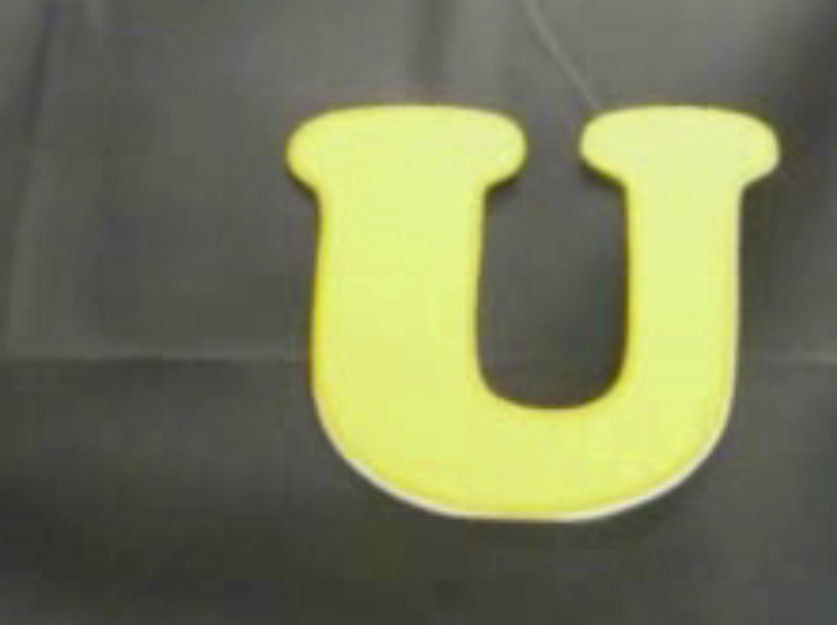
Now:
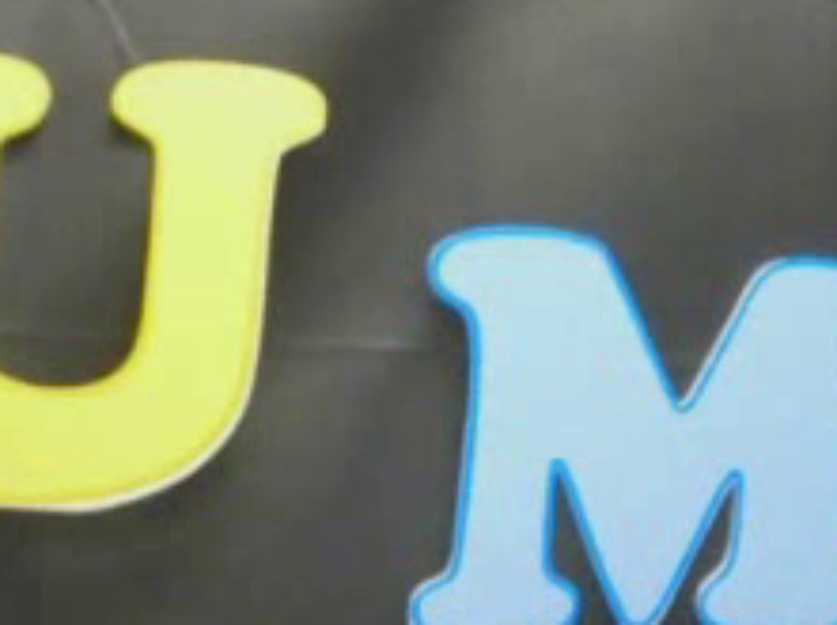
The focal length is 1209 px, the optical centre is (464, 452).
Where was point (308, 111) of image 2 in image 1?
[763, 147]
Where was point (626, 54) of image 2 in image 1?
out of view
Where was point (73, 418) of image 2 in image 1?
[571, 437]
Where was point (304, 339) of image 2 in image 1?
[771, 356]
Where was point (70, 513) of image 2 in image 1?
[570, 522]
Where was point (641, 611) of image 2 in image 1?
out of view
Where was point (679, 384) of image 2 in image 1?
out of view
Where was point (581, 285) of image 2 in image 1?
out of view
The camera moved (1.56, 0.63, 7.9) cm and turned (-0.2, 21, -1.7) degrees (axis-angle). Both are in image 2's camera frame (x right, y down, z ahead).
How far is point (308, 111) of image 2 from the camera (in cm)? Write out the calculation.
Match in image 1: (763, 147)
Lens distortion: too large to triangulate
Estimated depth ≈ 77.4 cm
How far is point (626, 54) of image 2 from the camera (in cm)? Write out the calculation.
Match in image 1: out of view, so can't triangulate
Estimated depth ≈ 84.3 cm
